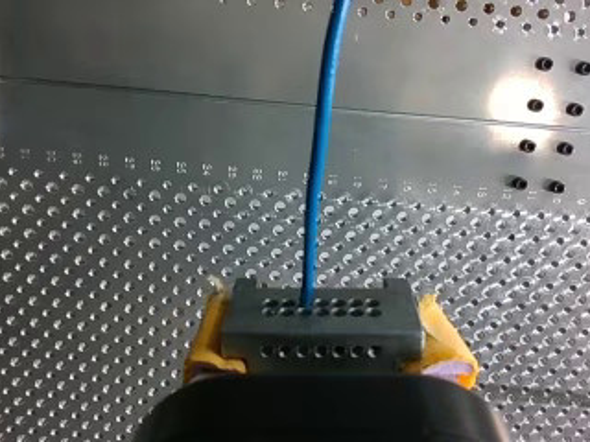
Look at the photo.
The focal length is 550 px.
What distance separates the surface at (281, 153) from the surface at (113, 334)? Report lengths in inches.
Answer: Roughly 8.4 inches.
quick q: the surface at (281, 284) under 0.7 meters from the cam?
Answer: Yes.
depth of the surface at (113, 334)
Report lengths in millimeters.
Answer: Roughly 482 millimeters.
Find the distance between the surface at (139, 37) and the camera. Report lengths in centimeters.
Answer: Roughly 41.4 centimeters.
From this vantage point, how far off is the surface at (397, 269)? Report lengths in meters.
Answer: Roughly 0.460 meters.
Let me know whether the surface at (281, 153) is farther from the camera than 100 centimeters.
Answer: No.
